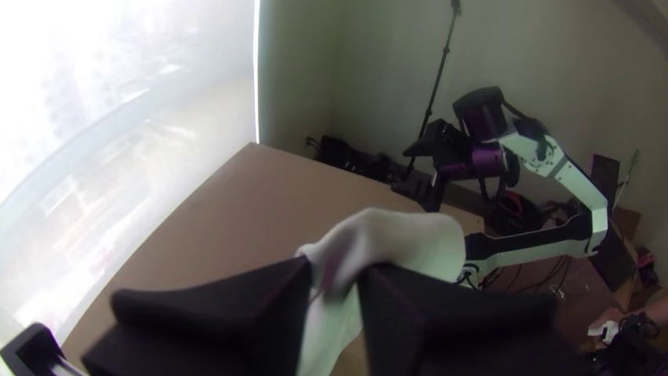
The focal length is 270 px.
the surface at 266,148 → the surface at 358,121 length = 130.8 cm.
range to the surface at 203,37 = 69.8 cm.
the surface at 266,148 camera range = 82.9 cm.
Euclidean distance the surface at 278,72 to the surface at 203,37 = 50.7 cm.
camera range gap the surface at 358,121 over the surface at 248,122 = 90.8 cm.
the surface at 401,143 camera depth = 201.6 cm.
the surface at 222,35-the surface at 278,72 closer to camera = The surface at 222,35.
